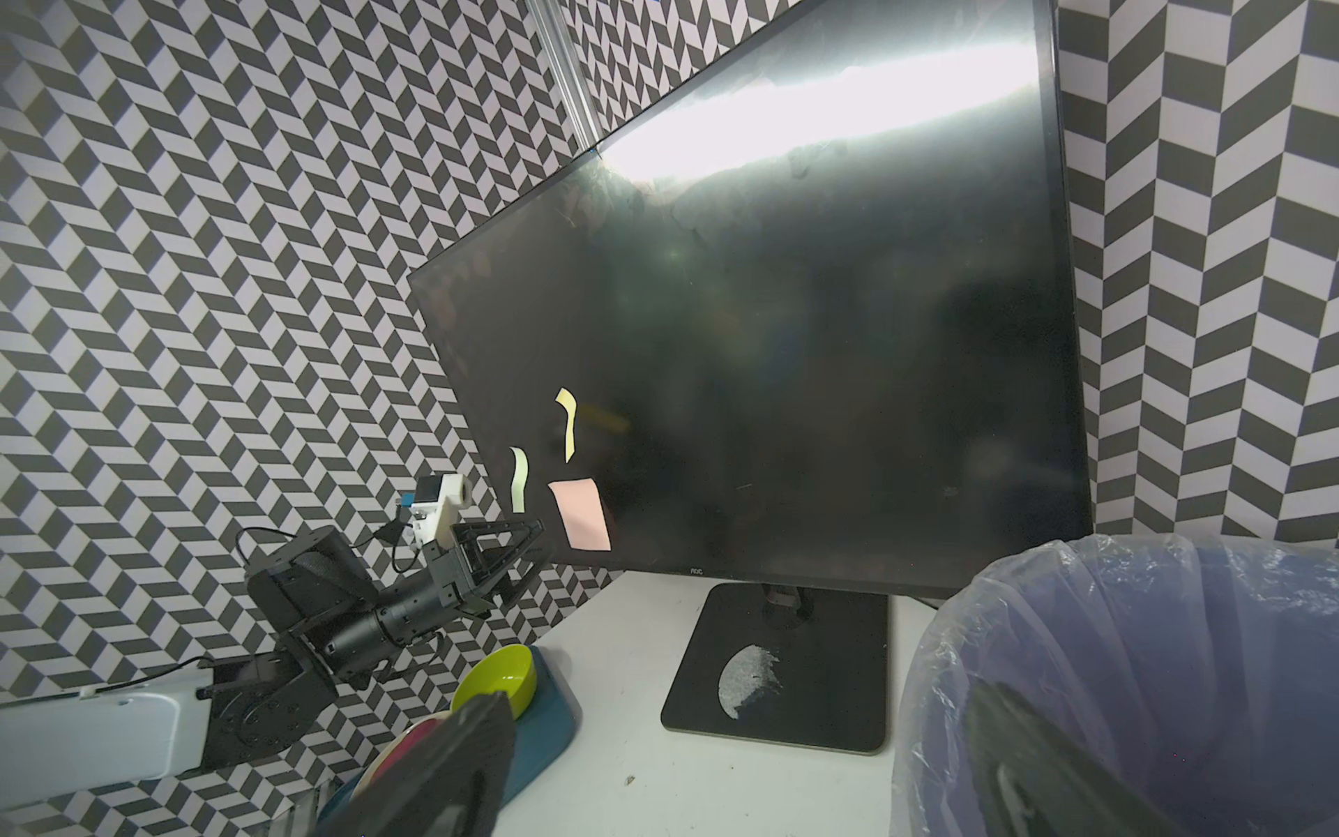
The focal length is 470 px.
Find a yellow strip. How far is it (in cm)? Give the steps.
Location: (565, 399)
Endpoints: (563, 387), (573, 451)
Size in the image = √((573 - 563)² + (451 - 387)²) = 65 px
Physical size ≈ 6.1 cm
Depth = focal length · physical size / size in the image = 470 · 6.1 / 65 = 44.1 cm
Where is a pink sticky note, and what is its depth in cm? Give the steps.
Location: (574, 492)
Endpoints: (571, 481), (588, 550)
Size in the image = √((588 - 571)² + (550 - 481)²) = 71 px
Physical size ≈ 7.6 cm
Depth = focal length · physical size / size in the image = 470 · 7.6 / 71 = 50.3 cm
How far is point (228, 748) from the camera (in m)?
0.341
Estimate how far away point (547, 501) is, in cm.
52.6
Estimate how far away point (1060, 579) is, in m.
0.227
